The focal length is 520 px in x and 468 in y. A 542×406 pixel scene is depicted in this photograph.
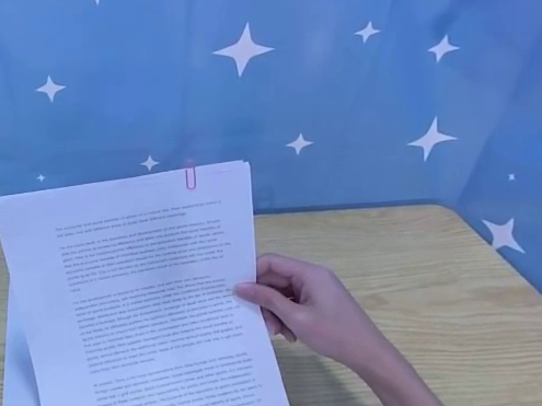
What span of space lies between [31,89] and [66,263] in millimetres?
243

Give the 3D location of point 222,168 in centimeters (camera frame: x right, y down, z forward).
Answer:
(-3.8, -3.1, 44.0)

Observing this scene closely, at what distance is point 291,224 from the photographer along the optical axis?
74.1cm

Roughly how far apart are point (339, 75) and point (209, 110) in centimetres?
15.1

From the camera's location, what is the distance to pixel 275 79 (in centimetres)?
62.5

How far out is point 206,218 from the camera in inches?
17.62

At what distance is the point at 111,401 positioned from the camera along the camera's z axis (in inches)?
17.29

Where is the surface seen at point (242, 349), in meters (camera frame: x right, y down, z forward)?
(-0.026, 0.144, 0.486)

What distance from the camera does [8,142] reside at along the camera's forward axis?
551mm

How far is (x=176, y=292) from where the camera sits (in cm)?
46.1

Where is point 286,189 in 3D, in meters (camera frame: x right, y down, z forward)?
(0.018, -0.021, 0.732)

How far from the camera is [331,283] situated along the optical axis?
46.8 cm

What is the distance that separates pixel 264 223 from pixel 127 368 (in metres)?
0.335

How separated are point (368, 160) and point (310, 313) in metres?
0.339

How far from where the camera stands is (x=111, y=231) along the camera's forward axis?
42.0cm

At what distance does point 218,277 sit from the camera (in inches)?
18.60
